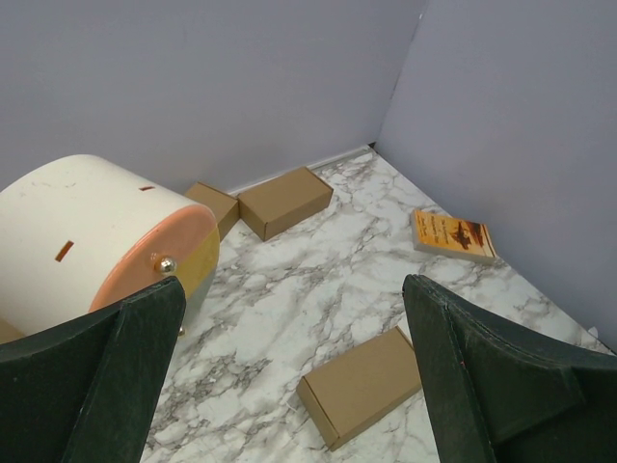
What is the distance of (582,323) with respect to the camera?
78.7 cm

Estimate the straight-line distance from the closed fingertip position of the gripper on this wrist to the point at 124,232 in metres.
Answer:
0.293

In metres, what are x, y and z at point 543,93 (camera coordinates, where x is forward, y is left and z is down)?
(0.691, -0.427, -0.265)

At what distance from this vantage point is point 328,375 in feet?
1.744

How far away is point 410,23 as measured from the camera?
32.10 inches

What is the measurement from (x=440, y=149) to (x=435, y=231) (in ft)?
0.722

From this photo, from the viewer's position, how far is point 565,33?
2.074ft

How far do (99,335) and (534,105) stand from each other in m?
0.826

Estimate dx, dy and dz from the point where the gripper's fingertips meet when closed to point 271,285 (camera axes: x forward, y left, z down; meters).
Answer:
(0.524, 0.065, 0.069)

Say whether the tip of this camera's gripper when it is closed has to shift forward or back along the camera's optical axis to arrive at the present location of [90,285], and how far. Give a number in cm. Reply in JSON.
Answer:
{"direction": "forward", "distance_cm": 20.3}

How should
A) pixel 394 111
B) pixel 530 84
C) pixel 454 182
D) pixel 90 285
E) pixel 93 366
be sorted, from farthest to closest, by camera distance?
pixel 394 111, pixel 454 182, pixel 530 84, pixel 90 285, pixel 93 366

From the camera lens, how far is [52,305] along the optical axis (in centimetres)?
36.1

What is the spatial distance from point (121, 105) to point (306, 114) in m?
0.376

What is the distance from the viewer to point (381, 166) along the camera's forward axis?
3.198ft

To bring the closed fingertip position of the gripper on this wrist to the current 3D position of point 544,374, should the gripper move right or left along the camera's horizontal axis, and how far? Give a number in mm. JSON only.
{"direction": "right", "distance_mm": 46}

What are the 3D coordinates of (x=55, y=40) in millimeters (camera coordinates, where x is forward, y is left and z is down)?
(446, 306, -233)

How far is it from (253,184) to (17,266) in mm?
519

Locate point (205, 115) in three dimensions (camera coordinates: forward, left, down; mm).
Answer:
(649, 183, -209)

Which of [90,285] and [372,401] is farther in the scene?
[372,401]

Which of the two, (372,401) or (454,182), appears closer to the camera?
(372,401)

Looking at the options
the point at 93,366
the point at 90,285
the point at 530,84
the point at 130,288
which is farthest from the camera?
the point at 530,84

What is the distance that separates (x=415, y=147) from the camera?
0.962 m

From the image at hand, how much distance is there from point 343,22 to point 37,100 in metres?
0.519

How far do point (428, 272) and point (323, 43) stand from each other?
0.488 m

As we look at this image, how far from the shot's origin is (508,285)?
781 mm

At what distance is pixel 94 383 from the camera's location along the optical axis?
3.44 inches

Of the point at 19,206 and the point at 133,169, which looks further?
the point at 133,169
